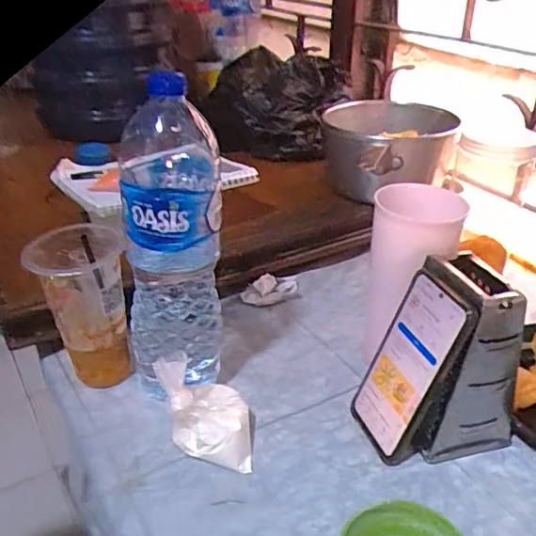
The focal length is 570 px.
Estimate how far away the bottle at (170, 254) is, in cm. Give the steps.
Opposite edges: (168, 71), (187, 385)
True span ≈ 29.4 cm
Apparent span = √((187 - 168)² + (385 - 71)²) = 315 px
Depth = focal length · true span / apparent span = 570 · 29.4 / 315 = 53.2 cm
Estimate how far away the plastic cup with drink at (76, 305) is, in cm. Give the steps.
Opposite edges: (54, 228), (128, 376)
True span ≈ 16.6 cm
Apparent span = √((128 - 54)² + (376 - 228)²) = 165 px
Depth = focal length · true span / apparent span = 570 · 16.6 / 165 = 57.3 cm
